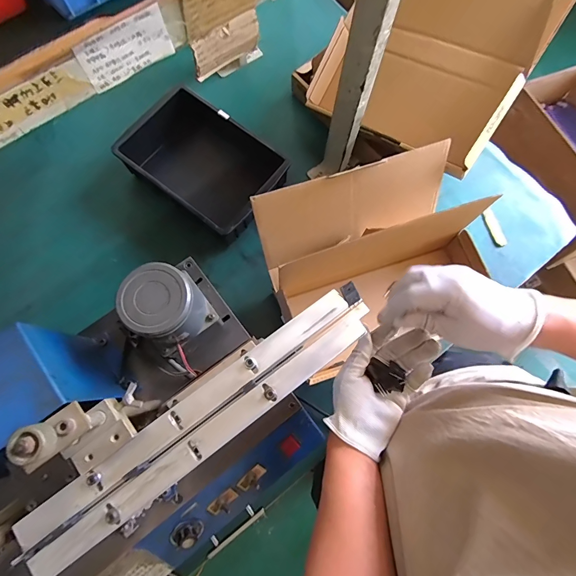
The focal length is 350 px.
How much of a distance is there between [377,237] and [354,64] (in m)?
0.261

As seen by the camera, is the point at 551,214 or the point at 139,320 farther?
the point at 551,214

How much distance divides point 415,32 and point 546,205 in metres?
0.450

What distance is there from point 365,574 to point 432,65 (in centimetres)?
76.0

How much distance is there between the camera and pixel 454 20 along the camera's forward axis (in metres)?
0.620

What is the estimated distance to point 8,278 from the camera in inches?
28.34

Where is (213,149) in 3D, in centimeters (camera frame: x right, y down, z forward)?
(-15.6, -29.0, 73.6)

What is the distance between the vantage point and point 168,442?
0.324 meters

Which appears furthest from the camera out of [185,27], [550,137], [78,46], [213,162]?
[550,137]

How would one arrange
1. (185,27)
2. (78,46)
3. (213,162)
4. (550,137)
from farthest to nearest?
(550,137), (213,162), (185,27), (78,46)

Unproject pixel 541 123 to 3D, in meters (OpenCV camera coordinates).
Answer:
(0.730, -0.473, 1.012)

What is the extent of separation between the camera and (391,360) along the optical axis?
1.409 ft

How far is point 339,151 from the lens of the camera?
69.0 cm

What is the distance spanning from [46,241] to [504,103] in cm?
90.8

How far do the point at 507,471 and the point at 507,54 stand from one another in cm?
67.1

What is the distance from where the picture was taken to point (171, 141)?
714 mm

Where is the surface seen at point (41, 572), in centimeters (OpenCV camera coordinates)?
(-20.9, 24.1, 29.8)

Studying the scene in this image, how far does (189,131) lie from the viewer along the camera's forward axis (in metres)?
0.713

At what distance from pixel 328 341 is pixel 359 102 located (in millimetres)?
418

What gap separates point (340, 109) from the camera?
23.85 inches

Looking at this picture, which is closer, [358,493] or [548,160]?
[358,493]

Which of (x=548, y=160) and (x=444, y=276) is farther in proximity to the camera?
(x=548, y=160)

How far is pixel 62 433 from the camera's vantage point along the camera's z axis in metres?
0.247
